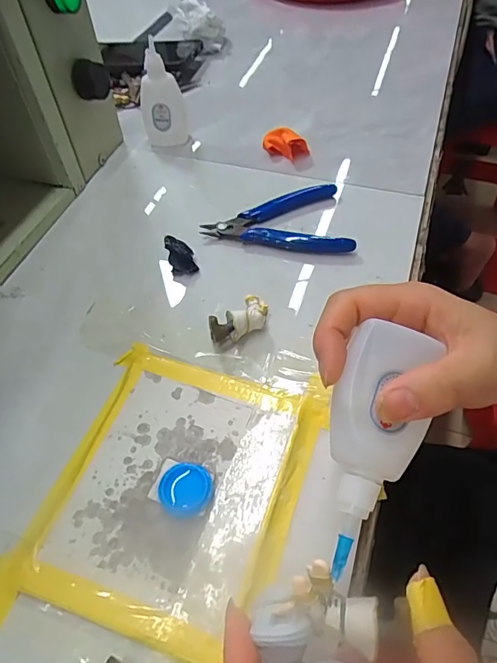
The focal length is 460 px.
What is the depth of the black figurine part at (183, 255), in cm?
35.9
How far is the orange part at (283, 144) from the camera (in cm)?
44.5
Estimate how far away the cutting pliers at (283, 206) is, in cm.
38.8
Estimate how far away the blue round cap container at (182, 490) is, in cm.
25.3
